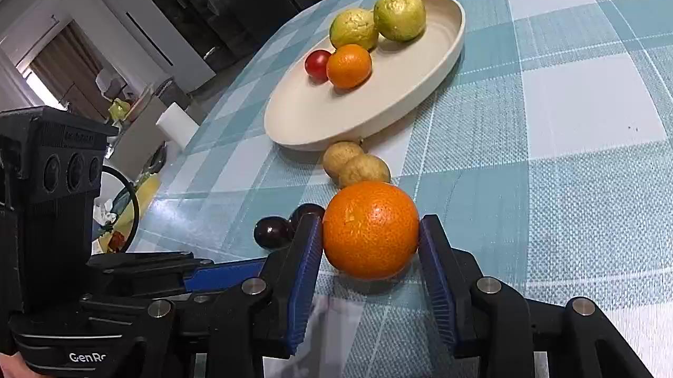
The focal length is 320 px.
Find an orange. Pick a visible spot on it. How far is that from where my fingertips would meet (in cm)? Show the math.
Where the fingertips would meet: pixel (372, 235), depth ≈ 12.9 cm
Orange: pixel (370, 225), depth ≈ 11.2 cm
Ahead = object depth - fingertip depth = 11.2 - 12.9 = -1.7 cm
Right of the fingertips ≈ -0.1 cm
Down from the fingertips ≈ -0.9 cm
Distance = sqrt(ahead^2 + right^2 + down^2) = sqrt((-1.7)^2 + (-0.1)^2 + (-0.9)^2) = 1.9 cm
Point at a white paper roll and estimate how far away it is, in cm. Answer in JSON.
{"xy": [176, 125], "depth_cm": 65.8}
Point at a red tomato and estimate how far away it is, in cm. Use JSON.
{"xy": [314, 63], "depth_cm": 31.2}
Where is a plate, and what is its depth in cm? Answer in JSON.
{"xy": [308, 116], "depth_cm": 29.2}
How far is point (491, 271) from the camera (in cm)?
12.1
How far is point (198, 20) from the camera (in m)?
2.339
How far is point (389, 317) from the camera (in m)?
0.131
